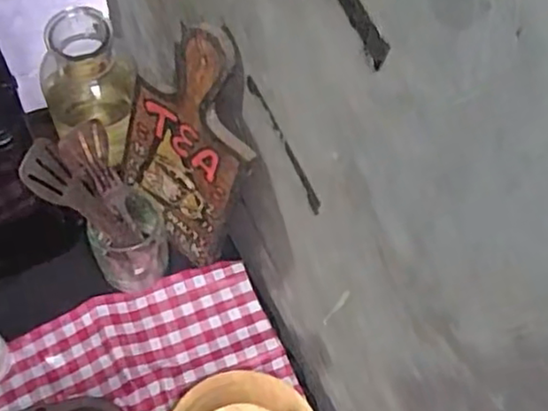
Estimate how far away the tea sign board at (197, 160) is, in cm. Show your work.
Edges: (224, 27), (186, 259)
Actual span: about 22.8 cm
Apparent span = sqrt((224 - 186)^2 + (259 - 27)^2) = 235 px
Focal length: about 640 px
Depth = focal length * actual span / apparent span = 640 * 22.8 / 235 = 62.1 cm
